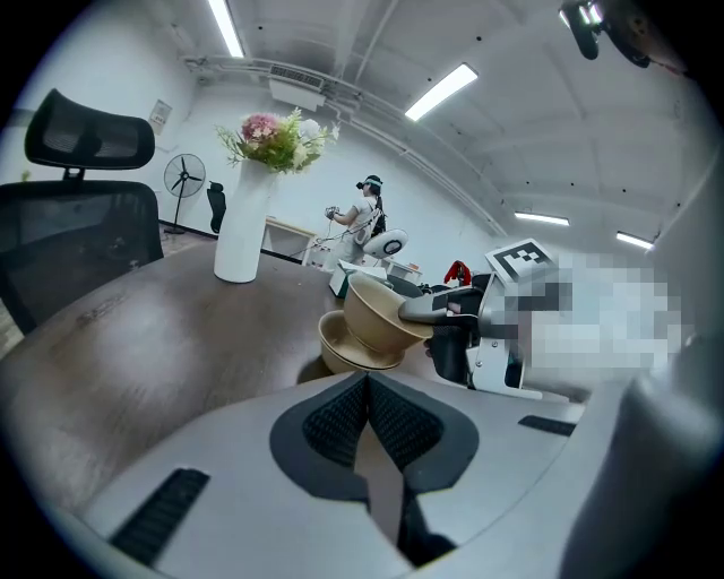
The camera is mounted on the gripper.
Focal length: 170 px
Is the surface at (431, 197) in excess of 2 metres from the lens?
Yes

the depth at the surface at (386, 164)?
Roughly 2.89 metres from the viewpoint.

Quick one: depth of the surface at (415, 252)?
Roughly 3.66 metres from the viewpoint.

Depth of the surface at (295, 222) from the viewer?
I'd estimate 2.83 metres.

